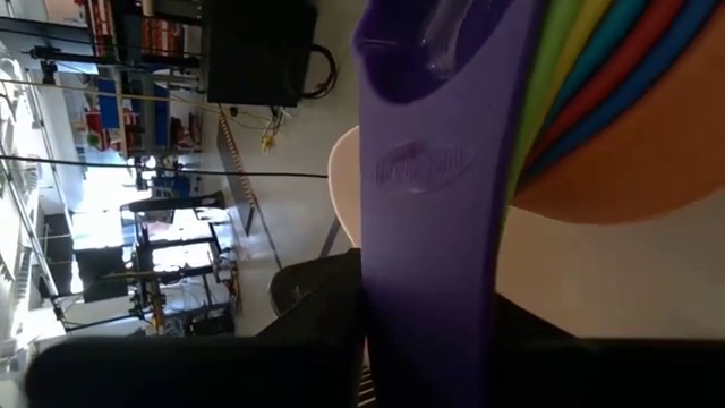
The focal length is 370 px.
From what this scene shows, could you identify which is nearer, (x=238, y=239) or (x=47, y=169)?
(x=238, y=239)

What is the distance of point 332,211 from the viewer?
7.020 ft

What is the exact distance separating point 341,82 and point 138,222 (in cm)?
320.4

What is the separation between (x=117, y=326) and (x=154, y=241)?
125.1 centimetres

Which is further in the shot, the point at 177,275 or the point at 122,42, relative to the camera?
the point at 177,275

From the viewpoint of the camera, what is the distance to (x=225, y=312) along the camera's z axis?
13.919 ft

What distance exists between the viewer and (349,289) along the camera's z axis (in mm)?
77

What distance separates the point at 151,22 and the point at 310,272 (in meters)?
2.79

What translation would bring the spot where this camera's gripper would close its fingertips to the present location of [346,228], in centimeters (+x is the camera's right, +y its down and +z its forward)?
(-1.8, -1.1, 3.6)

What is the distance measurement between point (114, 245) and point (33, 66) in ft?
6.82

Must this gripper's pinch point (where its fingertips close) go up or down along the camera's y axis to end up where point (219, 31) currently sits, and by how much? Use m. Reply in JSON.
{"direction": "up", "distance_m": 0.921}

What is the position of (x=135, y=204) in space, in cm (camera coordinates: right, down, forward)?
(-252.8, -3.0, 401.1)

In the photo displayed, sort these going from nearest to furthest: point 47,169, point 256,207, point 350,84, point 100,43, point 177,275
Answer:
point 350,84 < point 100,43 < point 256,207 < point 177,275 < point 47,169

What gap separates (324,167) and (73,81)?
10.071 feet

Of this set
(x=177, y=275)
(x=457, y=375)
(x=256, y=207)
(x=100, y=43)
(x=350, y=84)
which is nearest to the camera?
(x=457, y=375)

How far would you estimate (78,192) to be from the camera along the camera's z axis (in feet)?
13.88

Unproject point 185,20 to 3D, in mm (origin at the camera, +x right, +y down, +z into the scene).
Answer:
(-1121, -1162, 2266)

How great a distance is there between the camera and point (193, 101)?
433.4cm

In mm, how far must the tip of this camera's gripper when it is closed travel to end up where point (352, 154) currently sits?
56

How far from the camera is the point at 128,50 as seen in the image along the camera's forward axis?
7.765 feet

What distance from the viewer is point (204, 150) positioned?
488.2 centimetres

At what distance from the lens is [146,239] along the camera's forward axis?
12.799ft

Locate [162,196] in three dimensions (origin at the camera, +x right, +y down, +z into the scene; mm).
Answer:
(-2528, -133, 4559)

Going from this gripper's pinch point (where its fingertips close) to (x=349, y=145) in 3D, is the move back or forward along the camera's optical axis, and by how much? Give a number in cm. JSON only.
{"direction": "forward", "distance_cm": 3.8}

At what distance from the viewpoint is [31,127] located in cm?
431.8

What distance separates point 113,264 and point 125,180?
1395mm

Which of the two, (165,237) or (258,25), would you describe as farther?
(165,237)
